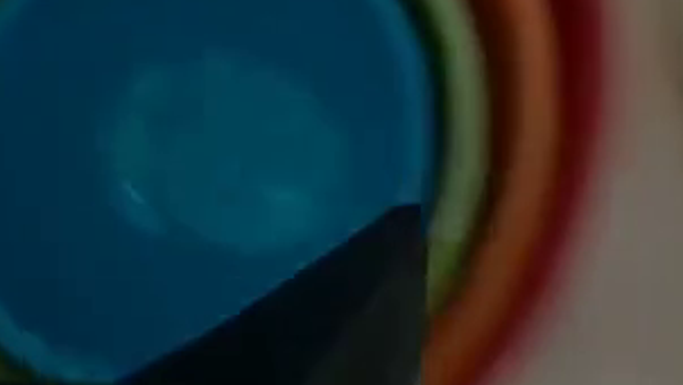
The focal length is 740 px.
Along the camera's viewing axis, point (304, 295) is 0.080 m out.
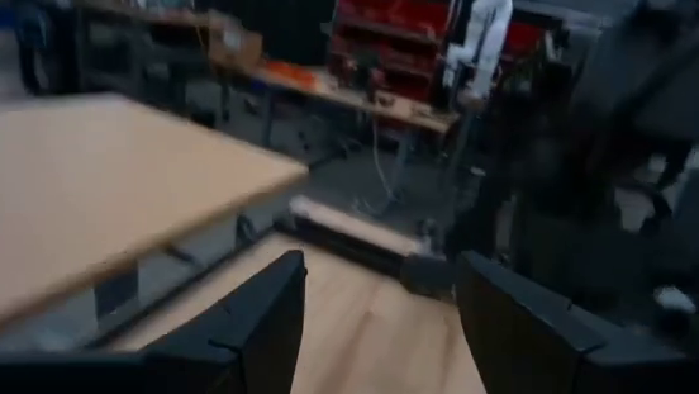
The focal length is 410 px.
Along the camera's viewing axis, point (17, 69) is 3.442 m out.
